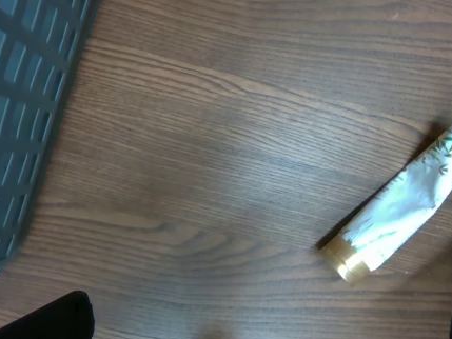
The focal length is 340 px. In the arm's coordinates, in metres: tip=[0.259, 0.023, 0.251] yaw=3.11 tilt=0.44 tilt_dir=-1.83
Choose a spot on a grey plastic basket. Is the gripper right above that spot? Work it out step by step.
Grey plastic basket: pixel (6, 43)
Where the gripper would land: (239, 216)
Offset right in the picture: about -0.151 m
Offset up in the picture: about 0.123 m
Picture right, in the arm's axes = (cos(yaw), sin(yaw)) = (cos(3.11), sin(3.11)) = (-1.000, 0.032)
Picture up, in the arm's axes = (-sin(yaw), cos(yaw)) = (-0.032, -1.000)
Move = offset right * picture right + offset up * picture up = -0.151 * (-1.000, 0.032) + 0.123 * (-0.032, -1.000) = (0.147, -0.128) m
New position = tip + move = (0.259, 0.023) + (0.147, -0.128) = (0.406, -0.105) m
Length of the move = sqrt(0.147^2 + (-0.128)^2) = 0.195 m
Lined up (within 0.02 m)? 0.195 >= 0.02, so no
